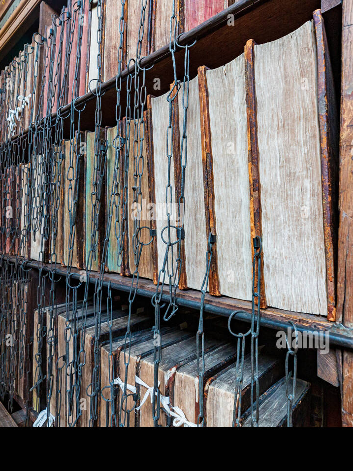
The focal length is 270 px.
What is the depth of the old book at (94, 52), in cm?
72.0
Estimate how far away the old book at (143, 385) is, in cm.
55.1
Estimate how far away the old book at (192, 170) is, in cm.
49.5
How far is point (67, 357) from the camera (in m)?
0.764
